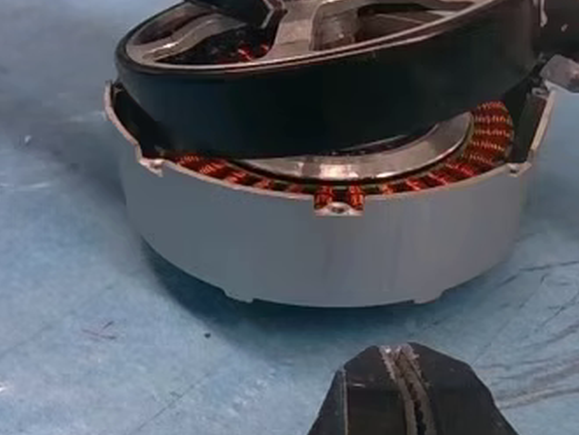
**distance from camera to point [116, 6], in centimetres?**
28.0

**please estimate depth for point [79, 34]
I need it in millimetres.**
259

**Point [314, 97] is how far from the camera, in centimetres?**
11.1

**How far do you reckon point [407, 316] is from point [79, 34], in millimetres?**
176

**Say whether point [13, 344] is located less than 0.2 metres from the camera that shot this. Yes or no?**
yes

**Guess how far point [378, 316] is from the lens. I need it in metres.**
0.143

